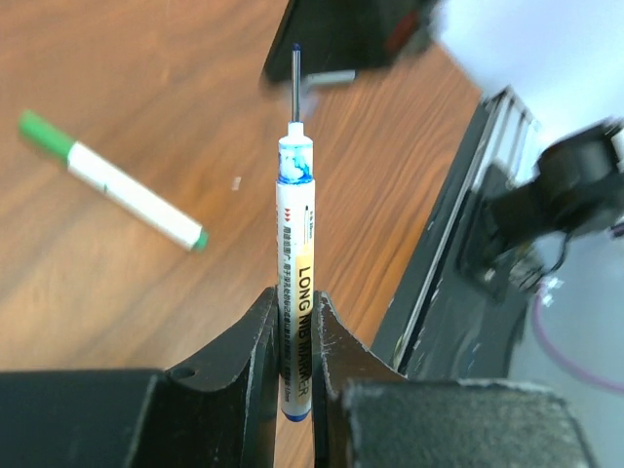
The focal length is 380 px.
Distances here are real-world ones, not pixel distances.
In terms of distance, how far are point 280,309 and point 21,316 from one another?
0.15 metres

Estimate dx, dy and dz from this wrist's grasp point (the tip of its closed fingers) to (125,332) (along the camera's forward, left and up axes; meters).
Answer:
(0.062, 0.099, -0.029)

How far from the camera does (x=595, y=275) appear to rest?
1.818 ft

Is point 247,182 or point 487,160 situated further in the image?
point 487,160

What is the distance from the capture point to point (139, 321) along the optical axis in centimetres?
21.6

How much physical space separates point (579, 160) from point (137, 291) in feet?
1.24

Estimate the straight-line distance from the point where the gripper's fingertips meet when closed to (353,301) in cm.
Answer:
16.3

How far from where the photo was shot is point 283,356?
122 millimetres

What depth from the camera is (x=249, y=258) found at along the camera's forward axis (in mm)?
267

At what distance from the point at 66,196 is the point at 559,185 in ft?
1.30

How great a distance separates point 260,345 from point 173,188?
0.19 meters

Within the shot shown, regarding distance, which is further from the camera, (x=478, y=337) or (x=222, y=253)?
(x=478, y=337)

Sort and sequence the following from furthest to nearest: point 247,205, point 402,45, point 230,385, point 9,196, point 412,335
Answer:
point 412,335 → point 247,205 → point 9,196 → point 402,45 → point 230,385

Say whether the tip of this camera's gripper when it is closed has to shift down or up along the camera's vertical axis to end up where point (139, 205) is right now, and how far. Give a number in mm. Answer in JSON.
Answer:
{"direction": "up", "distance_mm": 44}

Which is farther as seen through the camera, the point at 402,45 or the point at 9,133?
the point at 9,133

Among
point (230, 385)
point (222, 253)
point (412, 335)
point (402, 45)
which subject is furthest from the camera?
point (412, 335)

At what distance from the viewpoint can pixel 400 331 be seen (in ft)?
1.06

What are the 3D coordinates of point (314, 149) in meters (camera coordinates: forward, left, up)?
(0.340, 0.003, 0.078)

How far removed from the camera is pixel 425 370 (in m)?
0.32

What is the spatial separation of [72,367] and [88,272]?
0.164 feet

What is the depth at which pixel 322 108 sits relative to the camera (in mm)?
364

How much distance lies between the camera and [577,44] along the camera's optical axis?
1.748 feet

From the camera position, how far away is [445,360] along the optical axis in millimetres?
333

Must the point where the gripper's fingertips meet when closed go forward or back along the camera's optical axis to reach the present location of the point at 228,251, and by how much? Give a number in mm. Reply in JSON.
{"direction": "forward", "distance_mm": 113}

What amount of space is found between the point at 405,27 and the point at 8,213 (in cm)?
22.2

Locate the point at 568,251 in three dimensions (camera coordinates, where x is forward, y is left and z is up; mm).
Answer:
(537, -358, -20)

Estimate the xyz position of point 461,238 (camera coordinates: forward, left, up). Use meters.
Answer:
(0.411, -0.155, -0.001)
